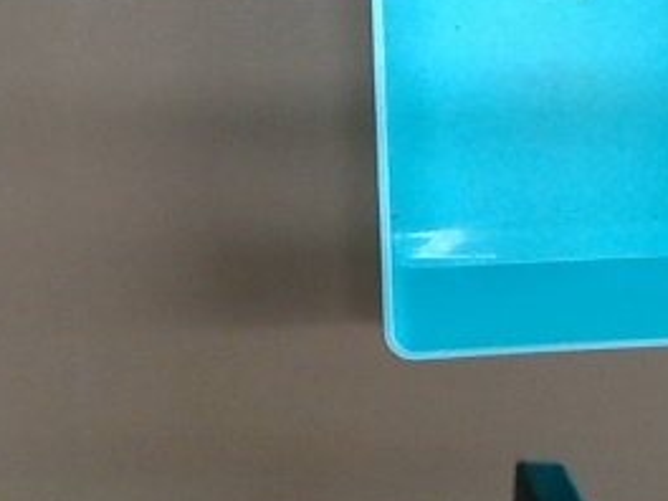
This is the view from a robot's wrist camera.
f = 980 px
The actual distance between the surface at <568, 158> and the surface at <527, 87> is close to 4.6 cm.
The distance from the camera to the surface at <208, 82> is 53.1 cm.
The 3D distance between the surface at <626, 454> and the surface at <206, 309> comes to 26.3 cm.
Measured in 3D, the distance from the surface at <487, 39> to the surface at <132, 464> is 32.5 cm.
Relative to the camera, the surface at <626, 454> sits at a depth of 60.4 cm.
